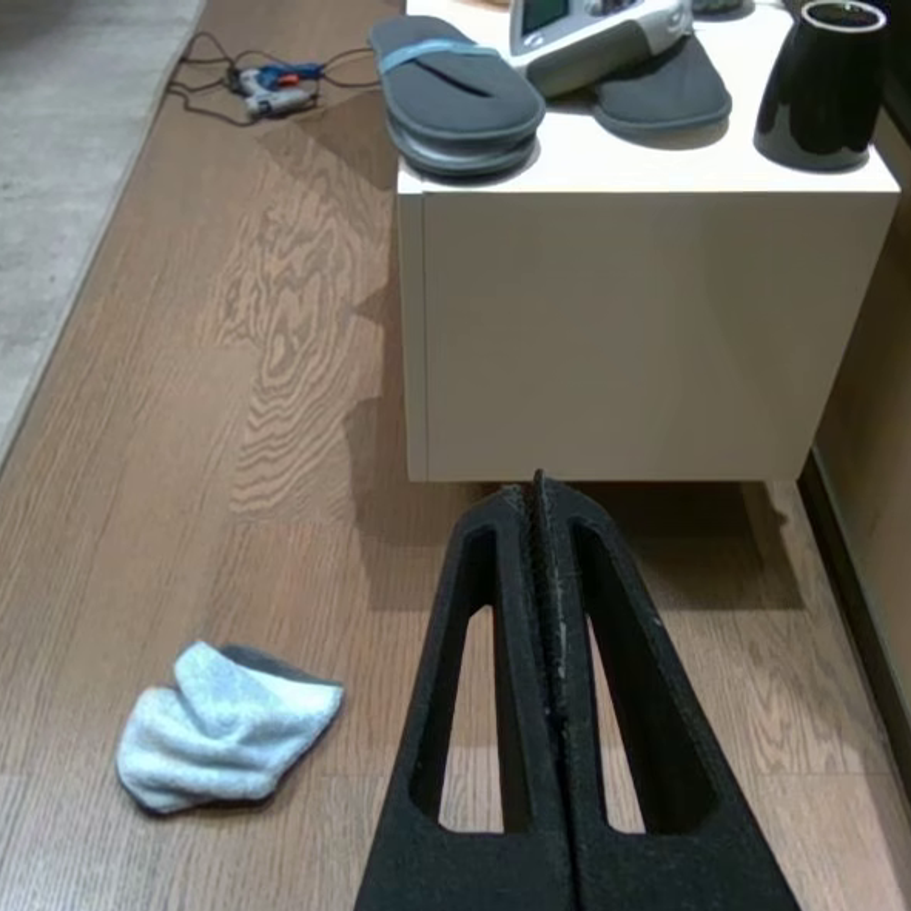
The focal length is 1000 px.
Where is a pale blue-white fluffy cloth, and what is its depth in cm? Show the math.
Position in the image: (218, 734)
Opposite edges: (172, 689), (279, 778)
Size in pixels = √((279 − 172)² + (778 − 689)²) = 139 px
Physical size ≈ 12.4 cm
Distance = focal length × physical size / size in pixels = 1000 × 12.4 / 139 = 89.2 cm
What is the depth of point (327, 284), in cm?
137.5
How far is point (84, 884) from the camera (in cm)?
79.0
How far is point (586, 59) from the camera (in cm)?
80.2
